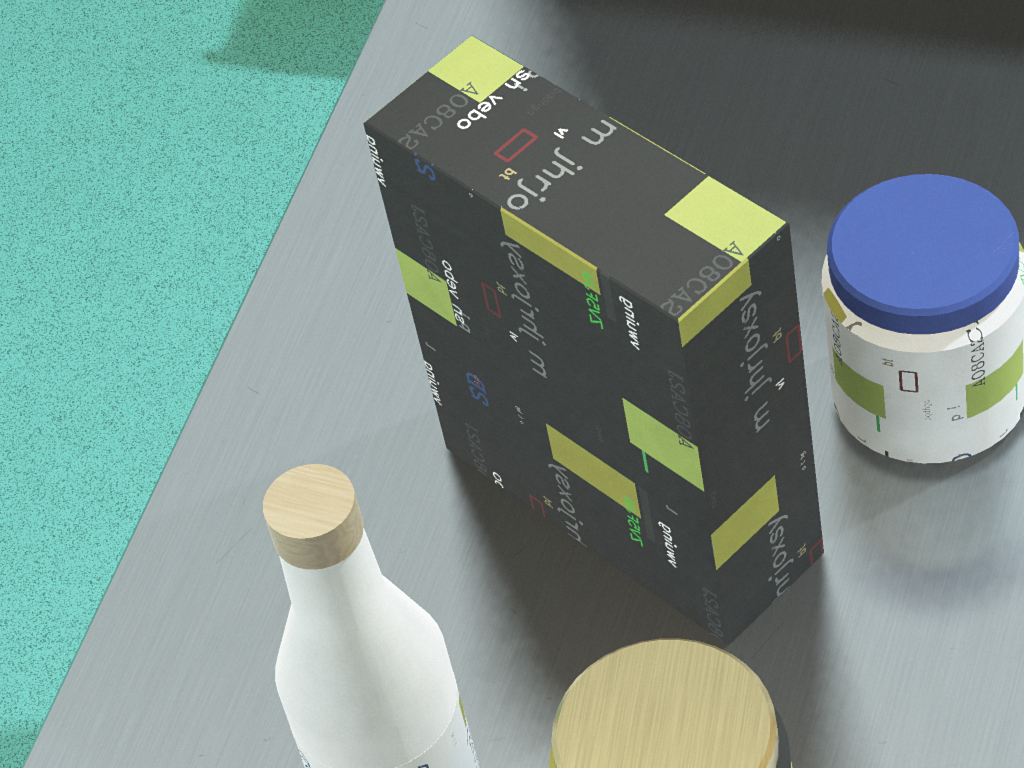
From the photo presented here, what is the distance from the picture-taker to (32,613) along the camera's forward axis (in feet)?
7.560

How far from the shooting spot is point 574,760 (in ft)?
3.373

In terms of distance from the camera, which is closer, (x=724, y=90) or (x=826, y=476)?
(x=826, y=476)

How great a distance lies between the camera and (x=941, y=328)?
1.163 m

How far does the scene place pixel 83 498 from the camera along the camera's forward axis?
237.0 cm

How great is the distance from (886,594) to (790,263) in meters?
0.180

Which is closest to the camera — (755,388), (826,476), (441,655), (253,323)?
(441,655)

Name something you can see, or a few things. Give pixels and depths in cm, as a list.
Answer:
- box [605,333]: 108.5 cm
- bottle [356,641]: 99.9 cm

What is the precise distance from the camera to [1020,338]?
3.919ft

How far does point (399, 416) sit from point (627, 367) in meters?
0.217

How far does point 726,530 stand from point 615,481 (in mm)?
52

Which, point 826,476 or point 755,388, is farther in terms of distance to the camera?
point 826,476

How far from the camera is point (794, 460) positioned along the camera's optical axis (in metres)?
1.150

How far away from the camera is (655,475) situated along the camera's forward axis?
3.716ft

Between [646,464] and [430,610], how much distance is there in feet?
0.444

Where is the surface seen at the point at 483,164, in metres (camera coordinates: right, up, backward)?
(-0.010, 0.080, -1.097)

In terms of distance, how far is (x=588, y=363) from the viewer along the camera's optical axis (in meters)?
1.112

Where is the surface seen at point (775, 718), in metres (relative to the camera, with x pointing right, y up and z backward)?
(0.090, -0.115, -1.030)
